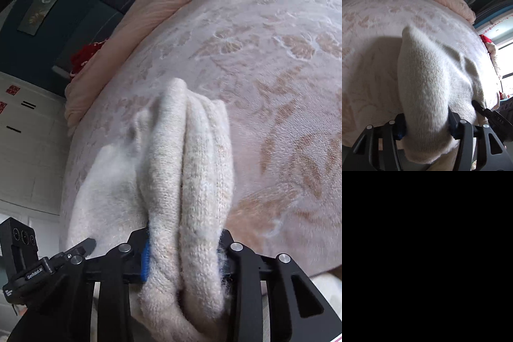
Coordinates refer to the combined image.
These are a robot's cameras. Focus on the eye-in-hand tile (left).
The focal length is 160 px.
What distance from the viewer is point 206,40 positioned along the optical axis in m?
0.28

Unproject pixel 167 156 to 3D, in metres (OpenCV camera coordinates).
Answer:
(-0.002, -0.010, 0.114)

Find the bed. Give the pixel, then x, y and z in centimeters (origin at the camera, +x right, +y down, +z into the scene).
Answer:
[310, 131], at (13.4, -4.0, 11.2)

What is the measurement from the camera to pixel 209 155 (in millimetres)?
110

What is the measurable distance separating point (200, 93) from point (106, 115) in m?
0.43

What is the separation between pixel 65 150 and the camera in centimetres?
150.4

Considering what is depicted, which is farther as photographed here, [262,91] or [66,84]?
[66,84]

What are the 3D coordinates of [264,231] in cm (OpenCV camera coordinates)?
(8.4, 5.4, 12.3)

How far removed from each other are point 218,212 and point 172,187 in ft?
0.11

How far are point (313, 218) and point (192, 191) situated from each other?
0.11 meters

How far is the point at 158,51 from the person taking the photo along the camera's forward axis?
439mm

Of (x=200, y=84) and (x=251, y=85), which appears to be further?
(x=200, y=84)

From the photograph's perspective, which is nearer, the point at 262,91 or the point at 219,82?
the point at 262,91

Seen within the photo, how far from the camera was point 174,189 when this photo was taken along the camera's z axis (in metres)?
0.10

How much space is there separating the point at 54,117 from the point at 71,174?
141.0 centimetres

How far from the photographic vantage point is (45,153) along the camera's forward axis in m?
1.30

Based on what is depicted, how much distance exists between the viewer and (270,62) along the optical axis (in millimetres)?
160

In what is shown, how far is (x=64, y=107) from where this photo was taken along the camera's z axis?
5.572 feet
